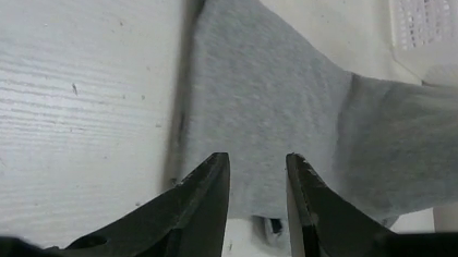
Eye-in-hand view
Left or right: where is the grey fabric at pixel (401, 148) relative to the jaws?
right
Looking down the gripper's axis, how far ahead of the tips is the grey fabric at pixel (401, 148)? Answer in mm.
about 159 mm
